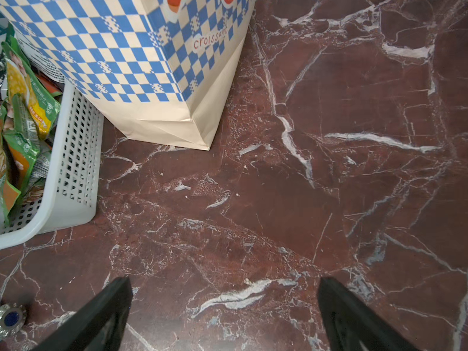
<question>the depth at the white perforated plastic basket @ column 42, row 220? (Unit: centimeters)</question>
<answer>19.9</answer>
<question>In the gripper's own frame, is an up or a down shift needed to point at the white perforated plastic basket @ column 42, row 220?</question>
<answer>down</answer>
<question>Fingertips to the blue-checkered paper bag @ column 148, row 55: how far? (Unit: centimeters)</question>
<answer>18.1</answer>
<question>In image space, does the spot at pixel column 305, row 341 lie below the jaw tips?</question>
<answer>yes</answer>
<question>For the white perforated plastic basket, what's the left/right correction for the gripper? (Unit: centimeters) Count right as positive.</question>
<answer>-18.3</answer>
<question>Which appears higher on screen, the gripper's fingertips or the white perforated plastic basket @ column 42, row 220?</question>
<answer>the white perforated plastic basket @ column 42, row 220</answer>
